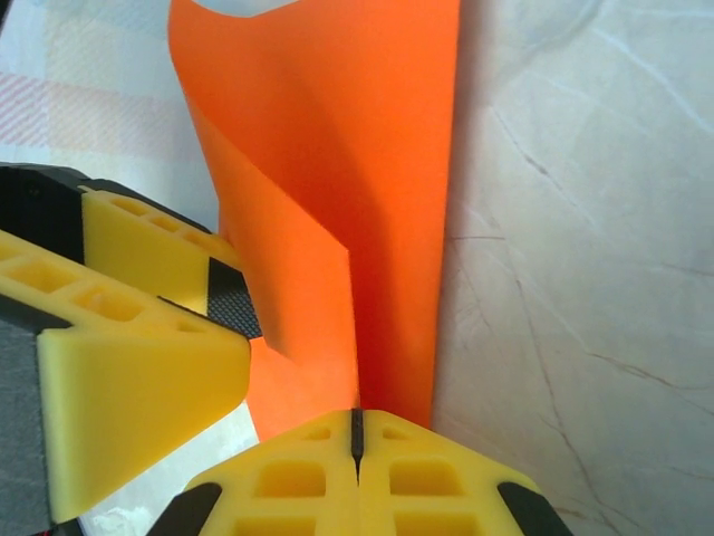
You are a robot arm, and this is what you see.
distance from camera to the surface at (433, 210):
9 centimetres
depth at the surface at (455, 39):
8 centimetres
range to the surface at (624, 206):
7 centimetres
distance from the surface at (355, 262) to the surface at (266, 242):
2 centimetres
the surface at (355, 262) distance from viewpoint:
10 centimetres
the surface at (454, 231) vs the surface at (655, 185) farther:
the surface at (454, 231)
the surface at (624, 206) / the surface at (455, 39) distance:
4 centimetres
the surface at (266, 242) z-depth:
10 centimetres
